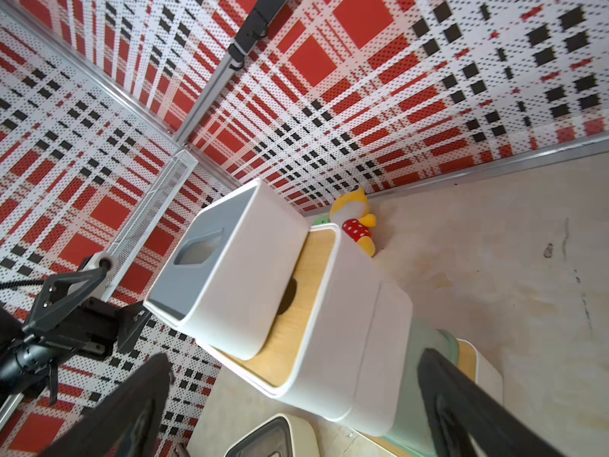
**Estimate depth: point (295, 291). I need it in inches.**
8.0 inches or so.

**Identify whichever of point (344, 265) and point (131, 314) lies farther from the camera.**
Point (131, 314) sits farther back.

**How far off is point (37, 173) from whoever took this picture (inches)?**
Somewhere near 23.1 inches.

**what depth is point (350, 229) at
I need it in inches.**
Somewhere near 23.2 inches.

**Tell me: point (425, 106) or point (348, 385), which is nearer the camera?**
It's point (348, 385).

**how far apart point (348, 385) and point (425, 106)
I need it in inches.**
roughly 19.2 inches

**Estimate the real-world distance between point (350, 229) and point (131, 314). I need it in inches.**
I get 17.4 inches.

